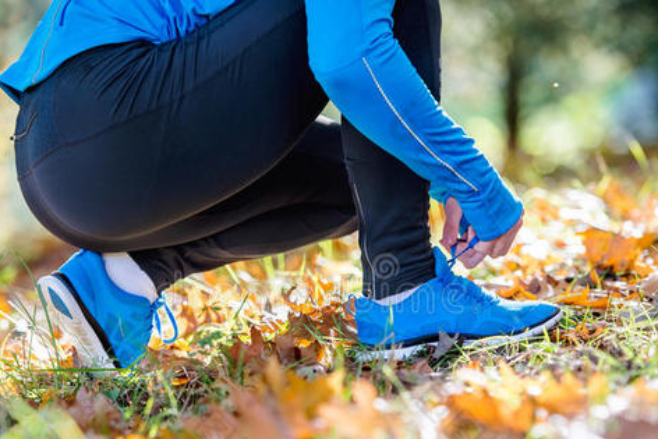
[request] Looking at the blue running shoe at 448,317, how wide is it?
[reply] 0.4 feet
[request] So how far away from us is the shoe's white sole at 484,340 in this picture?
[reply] 4.9 feet
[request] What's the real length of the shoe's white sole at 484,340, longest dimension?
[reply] 0.9 feet
